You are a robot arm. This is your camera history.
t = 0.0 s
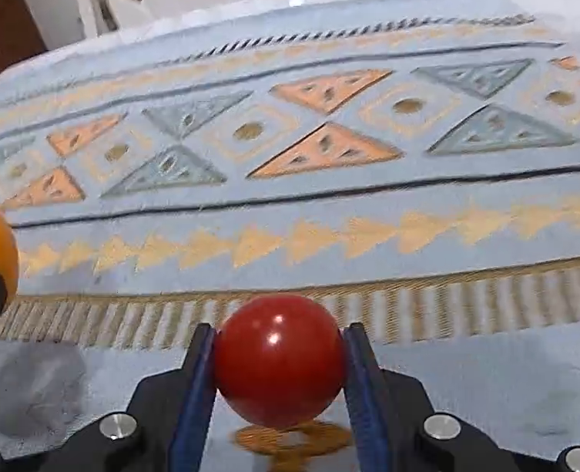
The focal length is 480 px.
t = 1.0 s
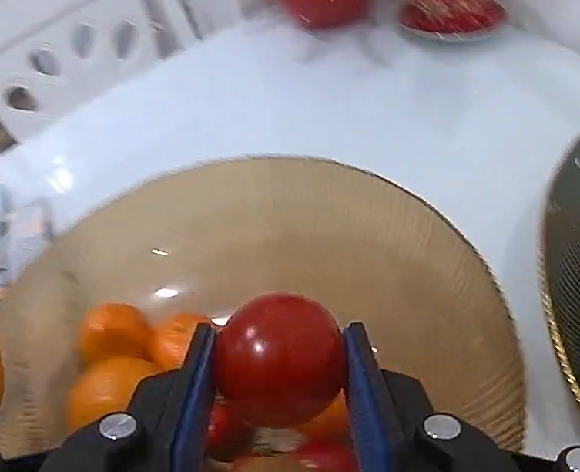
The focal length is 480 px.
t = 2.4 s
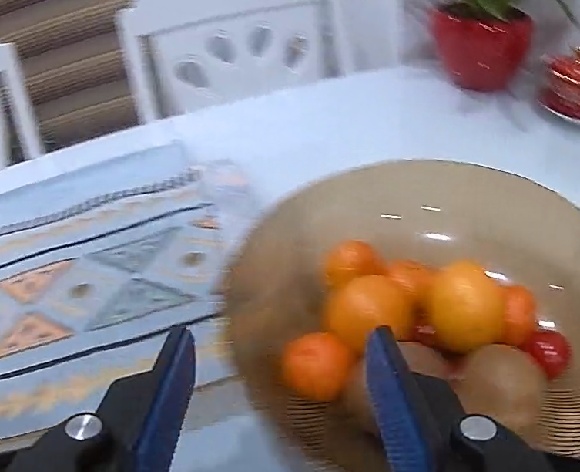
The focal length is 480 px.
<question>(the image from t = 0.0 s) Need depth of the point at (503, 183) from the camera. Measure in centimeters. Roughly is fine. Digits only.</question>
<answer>22</answer>
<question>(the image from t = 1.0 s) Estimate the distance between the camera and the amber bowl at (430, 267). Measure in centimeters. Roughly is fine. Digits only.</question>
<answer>21</answer>
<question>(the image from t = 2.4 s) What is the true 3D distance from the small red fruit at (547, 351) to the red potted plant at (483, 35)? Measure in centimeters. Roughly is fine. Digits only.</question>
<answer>46</answer>
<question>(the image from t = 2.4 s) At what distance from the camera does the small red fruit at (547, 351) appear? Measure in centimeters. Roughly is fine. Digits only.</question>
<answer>26</answer>
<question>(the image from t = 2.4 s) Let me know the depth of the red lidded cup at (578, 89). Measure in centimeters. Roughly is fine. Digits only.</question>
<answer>50</answer>
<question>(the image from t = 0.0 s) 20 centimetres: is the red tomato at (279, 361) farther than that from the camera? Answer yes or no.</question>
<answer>no</answer>
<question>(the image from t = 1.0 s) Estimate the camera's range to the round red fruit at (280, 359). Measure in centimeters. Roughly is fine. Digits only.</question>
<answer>11</answer>
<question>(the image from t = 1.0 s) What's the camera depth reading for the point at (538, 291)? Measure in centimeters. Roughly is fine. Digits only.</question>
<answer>25</answer>
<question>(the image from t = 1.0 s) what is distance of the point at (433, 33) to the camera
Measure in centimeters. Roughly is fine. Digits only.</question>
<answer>43</answer>
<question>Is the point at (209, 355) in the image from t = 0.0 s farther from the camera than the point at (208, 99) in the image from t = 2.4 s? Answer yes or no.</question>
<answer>no</answer>
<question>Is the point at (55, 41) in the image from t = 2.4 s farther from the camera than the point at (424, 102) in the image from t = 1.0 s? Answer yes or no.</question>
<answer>yes</answer>
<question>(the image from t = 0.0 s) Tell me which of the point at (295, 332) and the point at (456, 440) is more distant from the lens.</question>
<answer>point at (295, 332)</answer>
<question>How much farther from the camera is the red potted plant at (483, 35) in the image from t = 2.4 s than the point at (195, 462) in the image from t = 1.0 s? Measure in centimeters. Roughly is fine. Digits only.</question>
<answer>48</answer>
